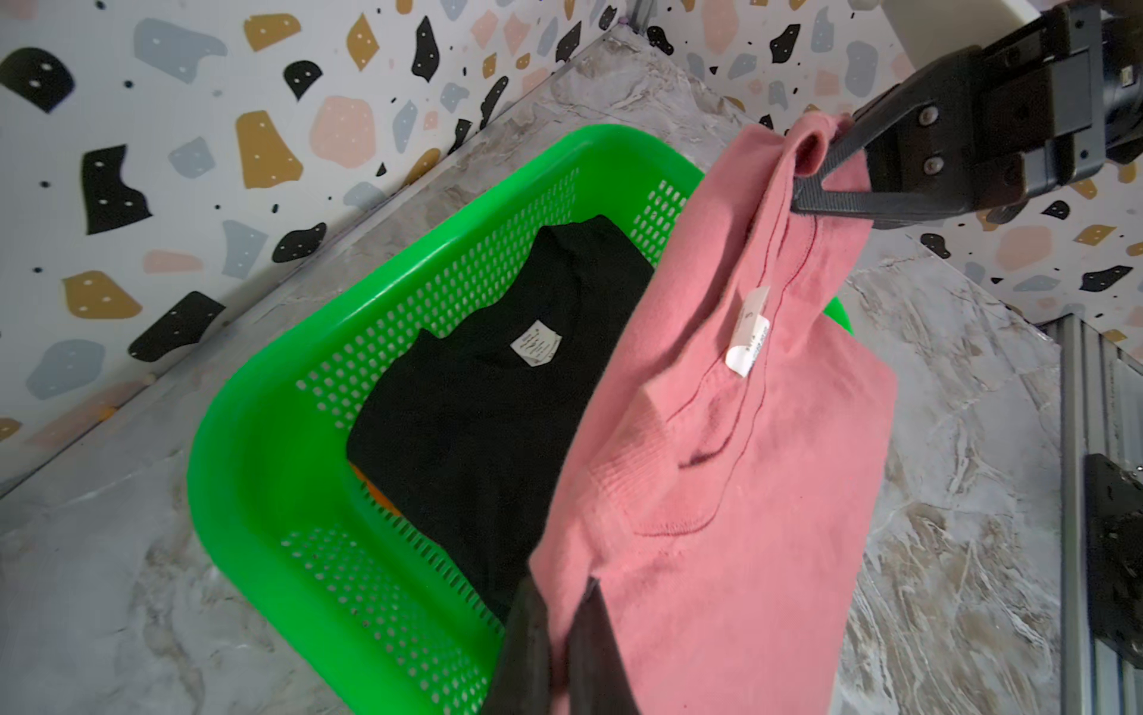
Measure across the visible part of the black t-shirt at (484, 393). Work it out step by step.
Real size ≈ 21.5 cm
Edges: (425, 534), (555, 225)
Size in pixels = √((555 − 425)² + (534 − 225)²) = 335 px
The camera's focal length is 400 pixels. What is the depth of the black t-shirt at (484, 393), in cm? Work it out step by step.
Distance from the camera = focal length × real size ÷ size in pixels = 400 × 21.5 ÷ 335 = 25.7 cm
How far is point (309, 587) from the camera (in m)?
0.17
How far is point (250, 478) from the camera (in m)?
0.19
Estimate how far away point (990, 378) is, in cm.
46.4
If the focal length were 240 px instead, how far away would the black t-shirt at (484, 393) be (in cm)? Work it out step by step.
Distance from the camera = focal length × real size ÷ size in pixels = 240 × 21.5 ÷ 335 = 15.4 cm
